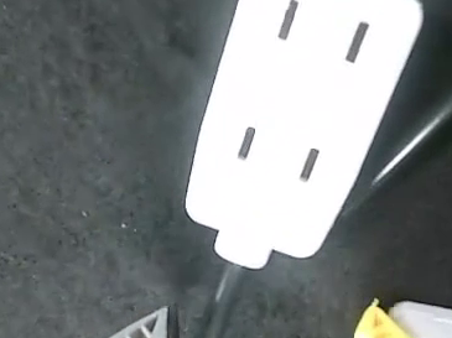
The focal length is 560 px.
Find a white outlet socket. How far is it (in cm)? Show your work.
Pixel: (304, 107)
Opposite edges: (210, 92), (371, 144)
Size in pixels = sqrt((371 - 210)^2 + (144 - 92)^2) = 169 px
True size: about 3.0 cm
Distance = focal length * true size / size in pixels = 560 * 3.0 / 169 = 9.9 cm
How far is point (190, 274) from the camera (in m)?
0.13
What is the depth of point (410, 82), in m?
0.11
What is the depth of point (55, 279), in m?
0.14
